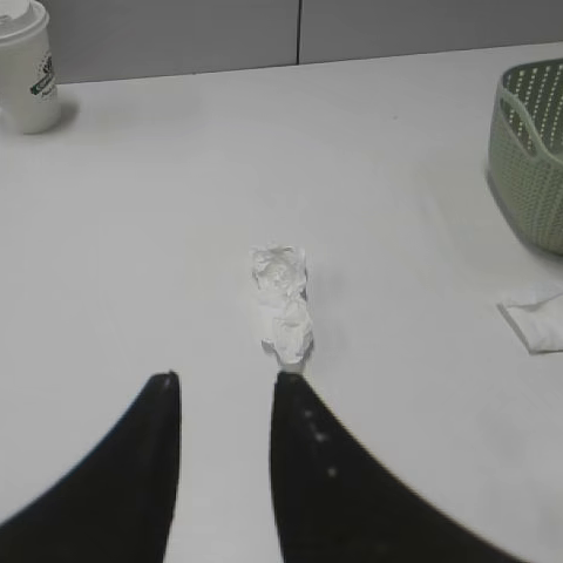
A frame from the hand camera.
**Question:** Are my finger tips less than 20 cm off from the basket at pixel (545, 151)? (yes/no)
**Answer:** No.

